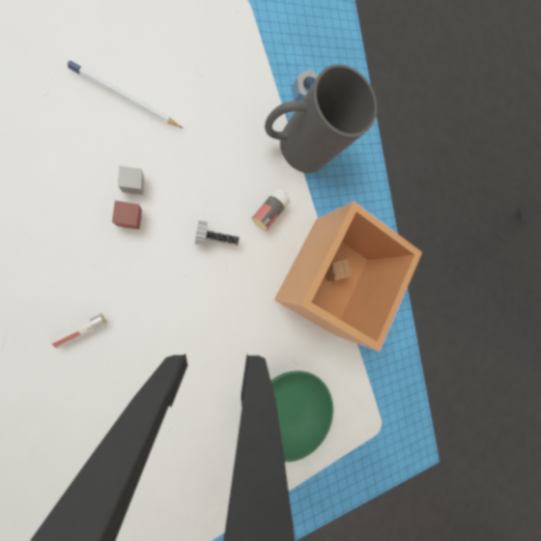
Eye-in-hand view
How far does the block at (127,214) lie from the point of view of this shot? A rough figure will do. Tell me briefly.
Its depth is about 290 mm.

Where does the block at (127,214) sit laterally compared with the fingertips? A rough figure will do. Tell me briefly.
My estimate is 138 mm to the left.

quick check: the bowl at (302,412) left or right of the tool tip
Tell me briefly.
The answer is right.

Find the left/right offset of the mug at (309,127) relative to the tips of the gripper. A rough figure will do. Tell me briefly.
Just about 57 mm to the right.

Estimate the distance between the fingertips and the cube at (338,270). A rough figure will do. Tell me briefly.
The gap is 284 mm.

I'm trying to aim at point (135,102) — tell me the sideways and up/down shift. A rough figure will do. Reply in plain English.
142 mm to the left and 111 mm up, then it's aligned.

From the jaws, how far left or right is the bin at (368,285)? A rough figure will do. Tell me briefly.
That's 149 mm to the right.

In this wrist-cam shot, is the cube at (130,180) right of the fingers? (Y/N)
N

